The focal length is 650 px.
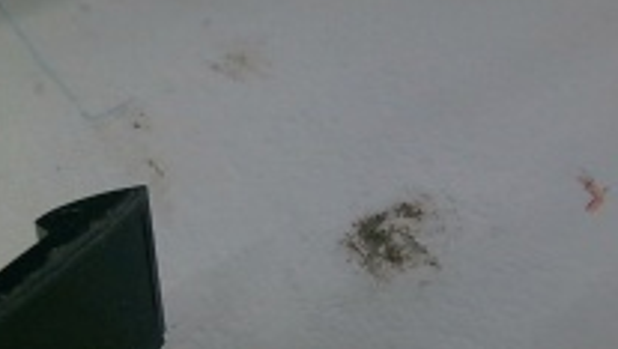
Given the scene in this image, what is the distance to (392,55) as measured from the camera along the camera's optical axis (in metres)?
0.196

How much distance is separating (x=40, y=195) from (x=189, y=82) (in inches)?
1.96

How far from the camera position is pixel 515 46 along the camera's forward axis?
19.6 cm

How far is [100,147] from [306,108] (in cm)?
5.5

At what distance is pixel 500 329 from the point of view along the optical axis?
14.4cm

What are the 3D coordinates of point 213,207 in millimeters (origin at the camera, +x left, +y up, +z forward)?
(23, -8, 168)

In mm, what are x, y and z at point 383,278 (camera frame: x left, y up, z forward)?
(-18, -25, 154)

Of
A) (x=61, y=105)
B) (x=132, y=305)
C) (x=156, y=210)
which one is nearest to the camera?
(x=132, y=305)

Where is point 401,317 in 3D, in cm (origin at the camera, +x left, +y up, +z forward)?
(-2.2, -3.3, 14.8)

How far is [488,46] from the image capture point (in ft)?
0.645

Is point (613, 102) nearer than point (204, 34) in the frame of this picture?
Yes

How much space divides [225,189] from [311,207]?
0.023 m

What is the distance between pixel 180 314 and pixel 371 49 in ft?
0.316

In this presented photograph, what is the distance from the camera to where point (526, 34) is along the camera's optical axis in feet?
0.653

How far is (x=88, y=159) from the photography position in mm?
178

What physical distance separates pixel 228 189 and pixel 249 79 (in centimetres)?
3.8

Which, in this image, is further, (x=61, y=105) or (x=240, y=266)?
(x=61, y=105)

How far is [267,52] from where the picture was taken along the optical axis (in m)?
0.198

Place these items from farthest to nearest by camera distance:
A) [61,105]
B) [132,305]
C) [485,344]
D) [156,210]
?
[61,105] > [156,210] > [485,344] > [132,305]

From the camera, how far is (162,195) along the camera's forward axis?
17.0 cm

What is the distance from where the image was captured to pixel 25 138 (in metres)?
0.183

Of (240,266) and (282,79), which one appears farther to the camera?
(282,79)

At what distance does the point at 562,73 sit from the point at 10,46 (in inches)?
6.46
